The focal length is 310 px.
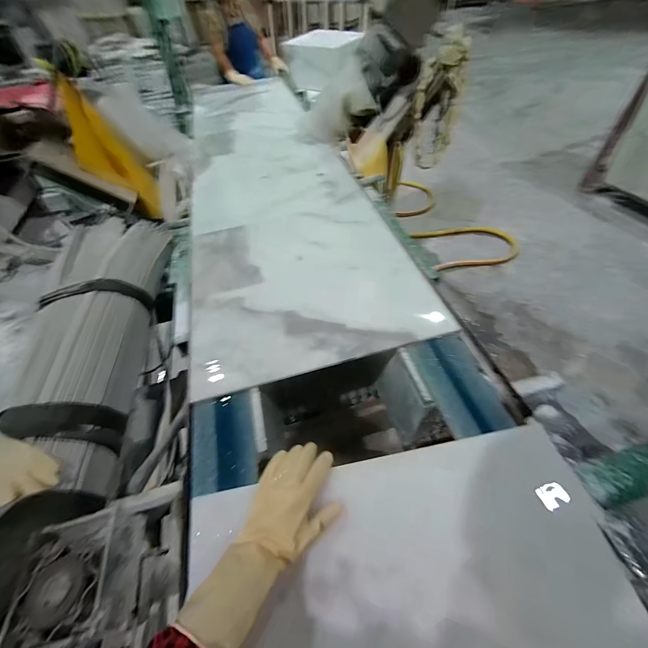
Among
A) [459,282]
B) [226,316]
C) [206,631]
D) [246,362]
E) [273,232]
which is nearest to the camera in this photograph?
[206,631]

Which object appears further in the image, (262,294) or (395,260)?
(395,260)

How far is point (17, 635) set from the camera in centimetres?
37.4

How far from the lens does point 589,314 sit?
1596 millimetres

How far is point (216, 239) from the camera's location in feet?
3.134

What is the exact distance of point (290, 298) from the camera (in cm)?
79.7

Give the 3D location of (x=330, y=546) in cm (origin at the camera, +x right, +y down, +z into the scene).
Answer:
(1.1, 33.5, 45.5)

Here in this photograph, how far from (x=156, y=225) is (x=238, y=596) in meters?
1.127

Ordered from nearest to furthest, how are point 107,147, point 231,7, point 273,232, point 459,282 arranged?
point 273,232, point 107,147, point 459,282, point 231,7

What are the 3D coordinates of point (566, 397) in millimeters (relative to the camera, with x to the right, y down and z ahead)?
(1061, 323, 1315)

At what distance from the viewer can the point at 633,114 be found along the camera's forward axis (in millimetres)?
1820

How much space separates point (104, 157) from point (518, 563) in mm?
1550

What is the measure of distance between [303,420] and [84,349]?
642 millimetres

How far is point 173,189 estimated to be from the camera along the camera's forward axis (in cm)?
124.9

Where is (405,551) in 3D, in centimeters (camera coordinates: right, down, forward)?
(12.2, 34.0, 45.0)

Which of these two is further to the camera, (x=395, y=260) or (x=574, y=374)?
(x=574, y=374)

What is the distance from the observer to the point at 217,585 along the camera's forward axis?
352 mm

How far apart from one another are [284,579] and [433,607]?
0.684 ft

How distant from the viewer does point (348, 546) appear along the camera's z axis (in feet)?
1.492

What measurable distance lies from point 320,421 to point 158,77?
2373 mm

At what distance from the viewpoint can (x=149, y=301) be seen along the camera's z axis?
976mm

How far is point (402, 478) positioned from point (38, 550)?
54.1 centimetres

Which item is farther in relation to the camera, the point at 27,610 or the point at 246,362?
the point at 246,362
